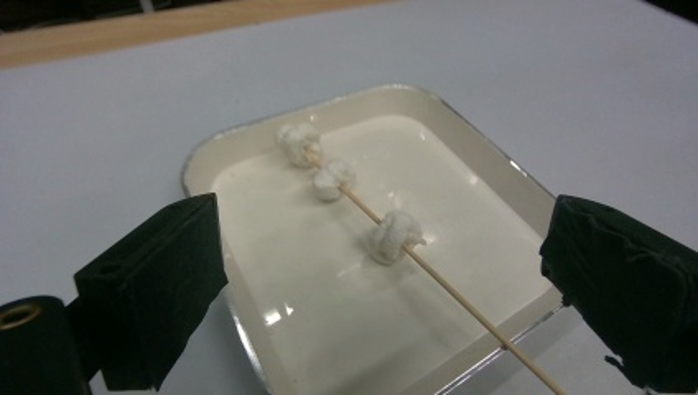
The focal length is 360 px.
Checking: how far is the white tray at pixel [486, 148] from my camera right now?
0.190 m
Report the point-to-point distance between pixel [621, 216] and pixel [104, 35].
0.377 m
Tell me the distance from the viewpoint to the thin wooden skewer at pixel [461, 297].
0.148 m
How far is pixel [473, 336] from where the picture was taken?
0.143 m
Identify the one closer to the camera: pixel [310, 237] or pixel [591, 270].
pixel [591, 270]
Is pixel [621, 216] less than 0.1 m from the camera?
yes
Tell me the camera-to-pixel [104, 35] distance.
0.301 m
